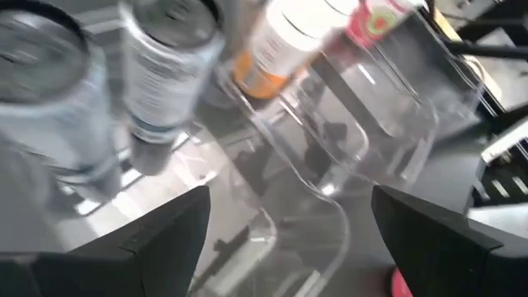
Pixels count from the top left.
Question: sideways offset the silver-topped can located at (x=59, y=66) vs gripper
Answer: Left: 104 mm.

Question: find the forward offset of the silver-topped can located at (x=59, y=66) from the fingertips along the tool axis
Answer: 29 mm.

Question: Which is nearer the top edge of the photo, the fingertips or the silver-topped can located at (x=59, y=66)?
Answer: The silver-topped can located at (x=59, y=66).

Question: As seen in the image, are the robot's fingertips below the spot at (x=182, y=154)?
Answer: Yes.

